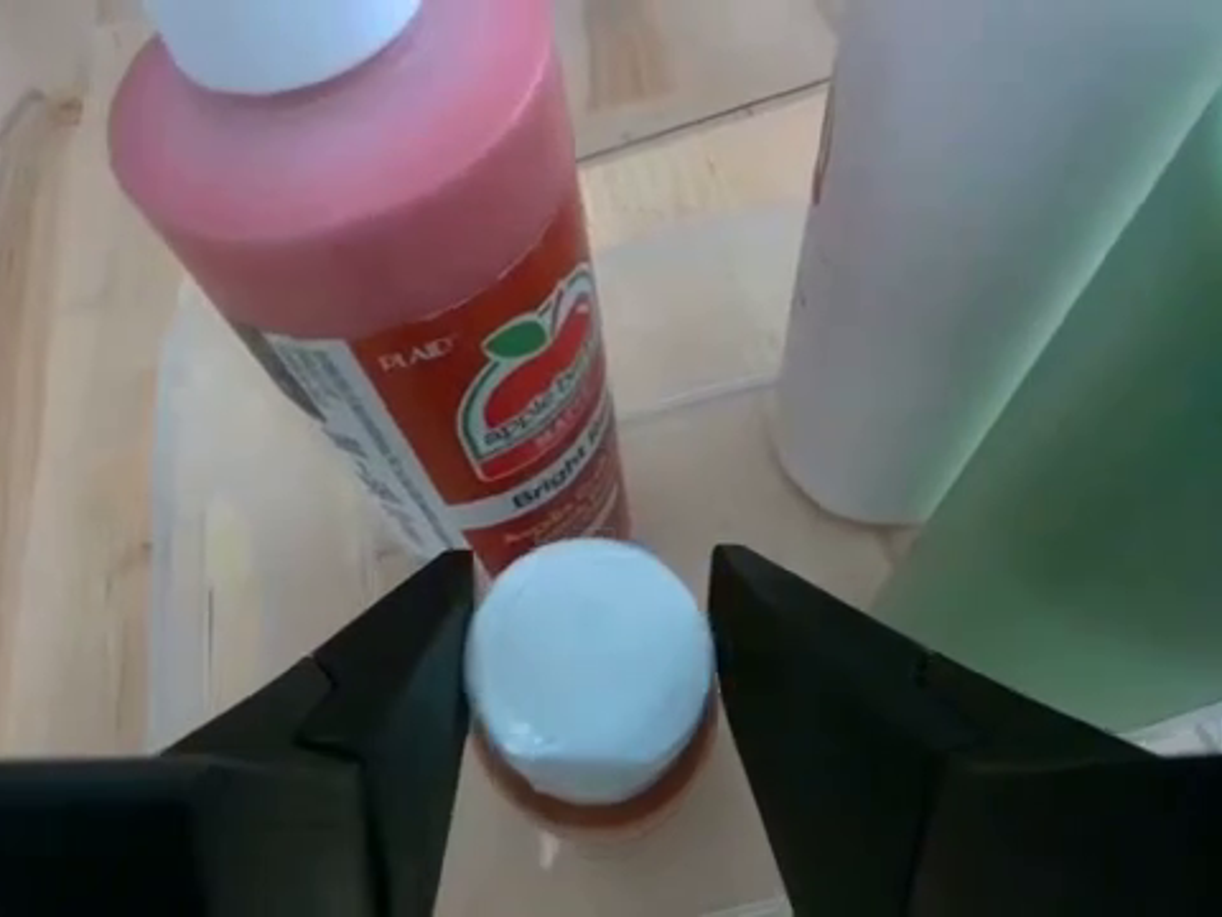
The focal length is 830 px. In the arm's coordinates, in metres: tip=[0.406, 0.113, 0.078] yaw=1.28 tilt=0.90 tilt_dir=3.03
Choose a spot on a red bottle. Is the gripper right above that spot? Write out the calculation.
Red bottle: at (367, 255)
Where the gripper would land: (611, 597)
Offset right in the picture ≈ -0.016 m
Offset up in the picture ≈ 0.019 m
Picture right, in the arm's axes = (cos(yaw), sin(yaw)) = (cos(1.28), sin(1.28)) = (0.287, 0.958)
Picture up, in the arm's axes = (-sin(yaw), cos(yaw)) = (-0.958, 0.287)
Move = offset right * picture right + offset up * picture up = -0.016 * (0.287, 0.958) + 0.019 * (-0.958, 0.287) = (-0.023, -0.010) m
Target = tip + move = (0.406, 0.113) + (-0.023, -0.010) = (0.383, 0.103) m
Distance to move = sqrt((-0.023)^2 + (-0.010)^2) = 0.025 m
Lined up (within 0.02 m)? 0.025 >= 0.02, so no
